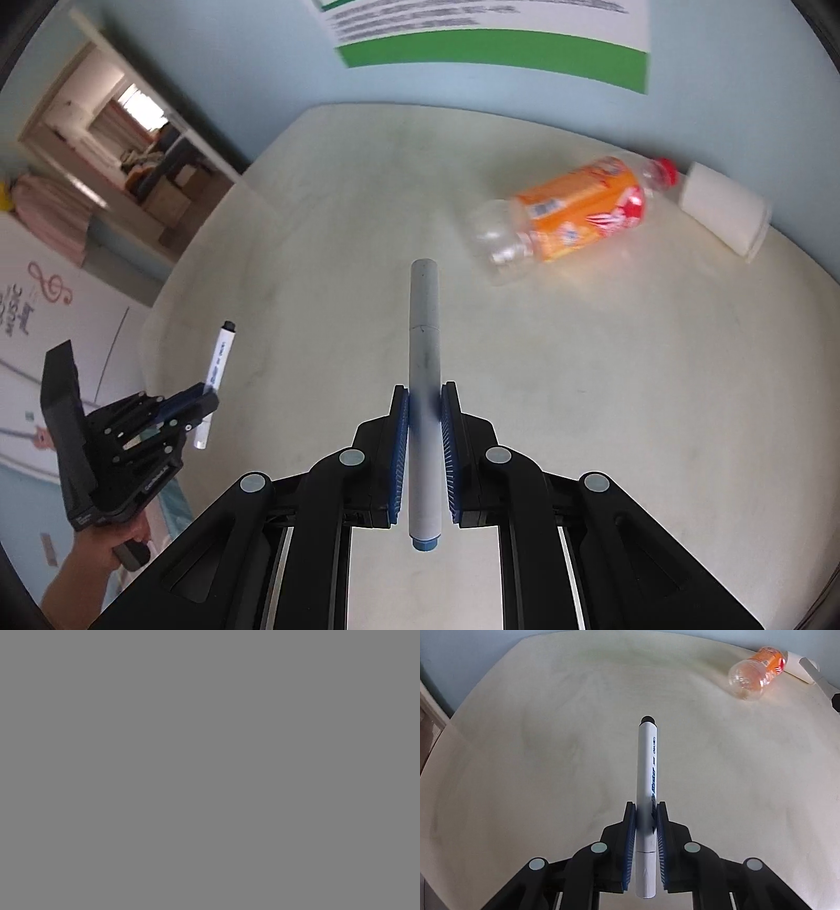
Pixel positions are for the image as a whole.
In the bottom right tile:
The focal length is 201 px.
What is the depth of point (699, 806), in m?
0.211
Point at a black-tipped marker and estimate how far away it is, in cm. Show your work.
Location: (645, 787)
Opposite edges: (636, 807), (656, 807)
Apparent size = 656 - 636 = 20 px
True size ≈ 1.2 cm
Depth = focal length · true size / apparent size = 201 · 1.2 / 20 = 12.1 cm
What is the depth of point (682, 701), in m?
0.287
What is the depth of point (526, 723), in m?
0.268
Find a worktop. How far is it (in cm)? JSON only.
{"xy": [547, 755], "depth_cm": 24.0}
